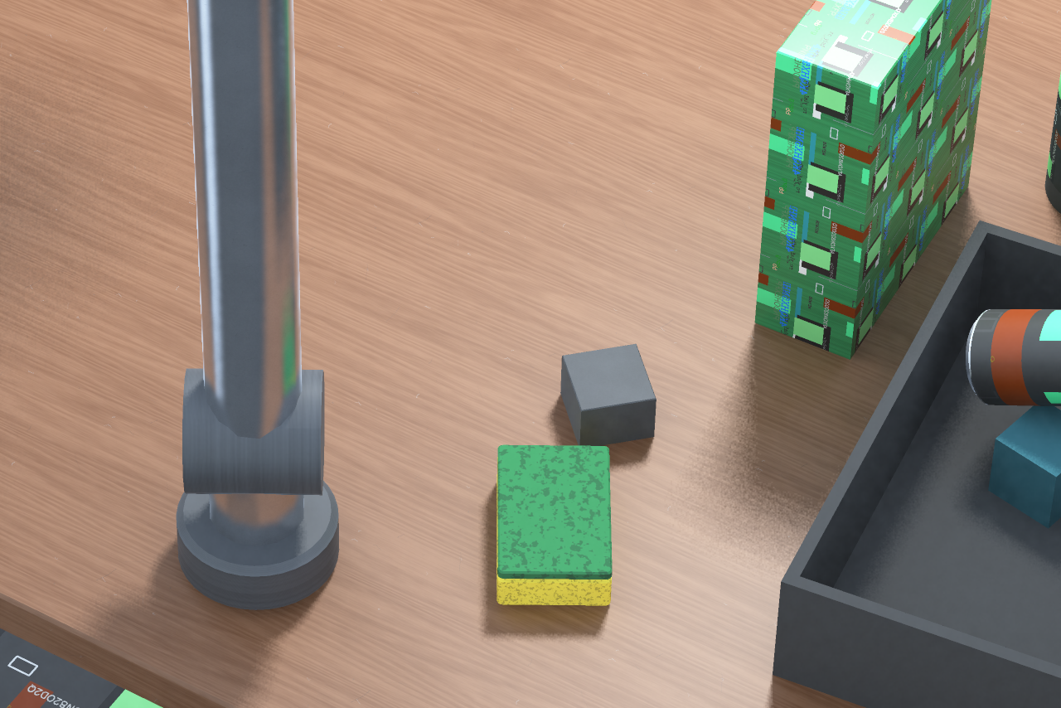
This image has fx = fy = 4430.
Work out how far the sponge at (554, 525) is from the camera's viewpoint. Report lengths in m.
2.39 m.
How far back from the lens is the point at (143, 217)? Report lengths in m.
2.59 m.
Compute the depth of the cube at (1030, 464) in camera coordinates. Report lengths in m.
2.41 m.
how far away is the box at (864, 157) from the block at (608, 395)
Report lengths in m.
0.20 m.
